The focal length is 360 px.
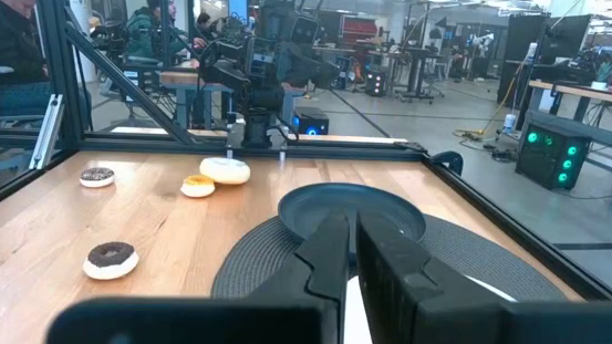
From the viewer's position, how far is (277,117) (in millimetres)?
718

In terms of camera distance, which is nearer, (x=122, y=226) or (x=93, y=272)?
(x=93, y=272)

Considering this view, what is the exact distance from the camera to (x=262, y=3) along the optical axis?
1.847ft

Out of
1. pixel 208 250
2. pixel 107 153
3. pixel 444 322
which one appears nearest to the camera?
pixel 444 322

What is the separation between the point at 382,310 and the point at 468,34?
15.077 feet

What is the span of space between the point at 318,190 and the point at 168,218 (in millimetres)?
209

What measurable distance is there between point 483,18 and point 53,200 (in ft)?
14.748

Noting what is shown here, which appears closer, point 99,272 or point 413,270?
point 413,270

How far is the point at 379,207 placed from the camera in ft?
1.702

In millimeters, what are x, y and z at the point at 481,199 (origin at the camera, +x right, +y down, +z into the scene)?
(281, 44, 568)

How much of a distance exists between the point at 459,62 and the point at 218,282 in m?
4.365

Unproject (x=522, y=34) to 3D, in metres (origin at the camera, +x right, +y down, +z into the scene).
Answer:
(1.984, -1.255, 3.243)

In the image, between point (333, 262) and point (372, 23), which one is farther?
point (372, 23)

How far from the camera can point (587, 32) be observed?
9.354 feet

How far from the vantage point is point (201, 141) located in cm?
74.0

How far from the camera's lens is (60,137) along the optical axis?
0.666m

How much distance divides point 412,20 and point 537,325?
4419 millimetres

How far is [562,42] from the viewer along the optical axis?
9.790 ft

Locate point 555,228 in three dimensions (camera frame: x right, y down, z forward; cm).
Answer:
(143.5, 32.5, 203.2)

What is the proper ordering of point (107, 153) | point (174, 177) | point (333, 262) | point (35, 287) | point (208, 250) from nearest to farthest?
point (333, 262) → point (35, 287) → point (208, 250) → point (174, 177) → point (107, 153)

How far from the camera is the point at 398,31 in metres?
3.998

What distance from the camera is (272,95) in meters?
0.649

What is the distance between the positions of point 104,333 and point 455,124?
3.857 metres
